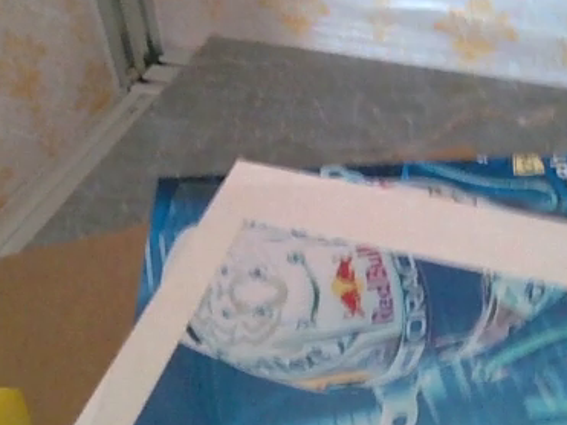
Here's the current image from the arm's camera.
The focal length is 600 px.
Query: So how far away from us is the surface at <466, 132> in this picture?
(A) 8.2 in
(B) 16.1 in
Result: B
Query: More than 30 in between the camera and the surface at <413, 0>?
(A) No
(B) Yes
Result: A
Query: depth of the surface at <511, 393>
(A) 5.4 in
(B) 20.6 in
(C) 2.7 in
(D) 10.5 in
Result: D
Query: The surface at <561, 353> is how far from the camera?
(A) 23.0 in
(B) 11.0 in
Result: B
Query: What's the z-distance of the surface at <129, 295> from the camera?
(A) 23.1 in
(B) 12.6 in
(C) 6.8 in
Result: B
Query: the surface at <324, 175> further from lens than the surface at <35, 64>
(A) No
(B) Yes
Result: A
